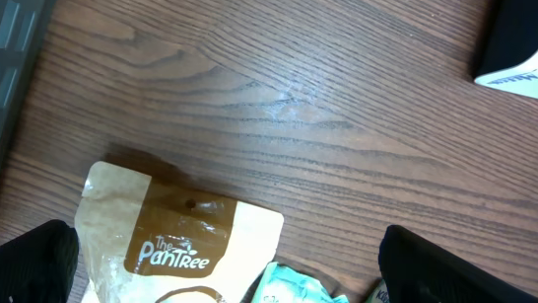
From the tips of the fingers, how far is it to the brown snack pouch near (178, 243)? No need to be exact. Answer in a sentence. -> The straight-line distance between the gripper tips and the brown snack pouch near (178, 243) is 14 cm.
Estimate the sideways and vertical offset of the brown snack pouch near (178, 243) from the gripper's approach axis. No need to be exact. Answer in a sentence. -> It's 3 cm to the left and 10 cm down in the gripper's frame.
